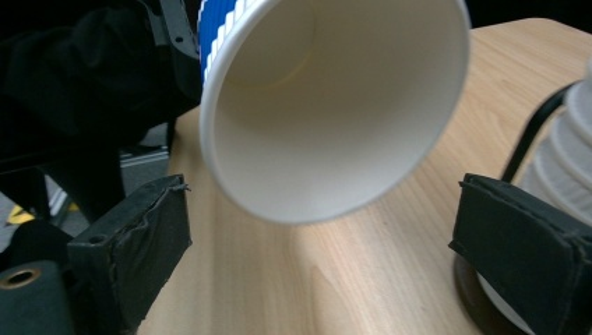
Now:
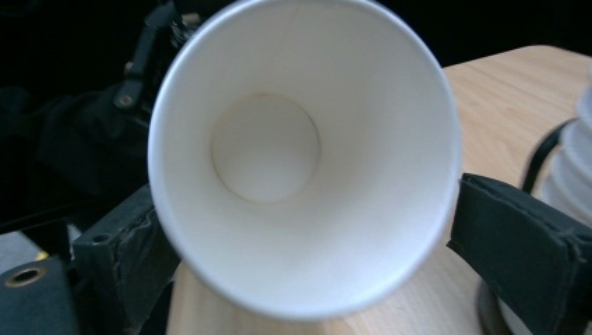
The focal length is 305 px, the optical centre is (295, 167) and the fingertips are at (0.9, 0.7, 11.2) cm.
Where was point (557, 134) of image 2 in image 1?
[561, 96]
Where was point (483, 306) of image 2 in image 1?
[460, 268]
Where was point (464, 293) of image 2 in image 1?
[442, 255]
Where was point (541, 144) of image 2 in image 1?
[537, 110]
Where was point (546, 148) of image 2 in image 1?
[545, 113]
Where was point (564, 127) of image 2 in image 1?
[568, 89]
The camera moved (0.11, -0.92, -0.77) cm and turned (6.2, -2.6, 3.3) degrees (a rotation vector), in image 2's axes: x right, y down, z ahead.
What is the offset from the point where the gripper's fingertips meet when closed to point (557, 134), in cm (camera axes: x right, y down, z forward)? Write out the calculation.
In image 1: (561, 96)
Lens distortion: small
With the camera's turn undone = (561, 96) rotated by (-6.2, 2.6, -3.3) degrees = (576, 112)
Parallax in y = 112 − 134 = -22 px
Pixels from centre = 112 − 167 = -55 px
Depth = (focal length × move down − pixels from centre × move ahead) / parallax = (305 × (-0.92) − (-55) × (-0.77)) / (-22) = (-280.6 − 42.35) / (-22) = -322.95 / (-22) = 14.7 cm
Right of the camera ≈ 12.8 cm
Down from the camera ≈ -1.6 cm
Offset = (right, down, depth) − fingertips = (12.8, -1.6, 14.7) − (0.9, 0.7, 11.2) = (11.9, -2.3, 3.5) cm
Between the fingers? no
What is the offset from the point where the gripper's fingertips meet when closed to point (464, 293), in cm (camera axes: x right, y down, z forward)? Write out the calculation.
In image 1: (442, 255)
Lens distortion: small
With the camera's turn undone = (442, 255) rotated by (-6.2, 2.6, -3.3) degrees = (472, 285)
Parallax in x = 472 − 464 = 8 px, too small to triangulate
Depth by eye ≈ 21.4 cm
Right of the camera ≈ 12.0 cm
Down from the camera ≈ 9.0 cm
Offset = (right, down, depth) − fingertips = (12.0, 9.0, 21.4) − (0.9, 0.7, 11.2) = (11.1, 8.3, 10.2) cm
Between the fingers? no
